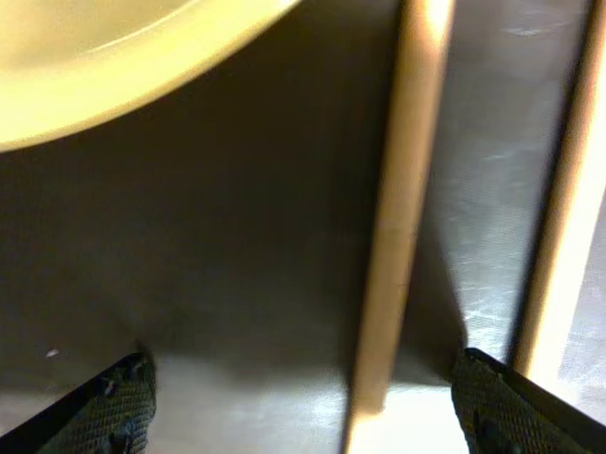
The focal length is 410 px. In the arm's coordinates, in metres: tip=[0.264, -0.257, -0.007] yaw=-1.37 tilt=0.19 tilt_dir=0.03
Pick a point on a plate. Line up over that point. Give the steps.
Plate: at (20, 69)
Spot straight below the gripper: (295, 368)
Error right in the image: about -0.052 m
Error up in the image: about 0.066 m
Image right, in the arm's axes = (cos(yaw), sin(yaw)) = (cos(-1.37), sin(-1.37)) = (0.199, -0.980)
Image up, in the arm's axes = (-sin(yaw), cos(yaw)) = (0.980, 0.199)
Move = error right * image right + error up * image up = -0.052 * (0.199, -0.980) + 0.066 * (0.980, 0.199) = (0.054, 0.064) m
Goal = tip + move = (0.264, -0.257) + (0.054, 0.064) = (0.318, -0.193) m
Length of the move = sqrt(0.054^2 + 0.064^2) = 0.084 m
Lined up already (within 0.02 m)? 0.084 >= 0.02, so no
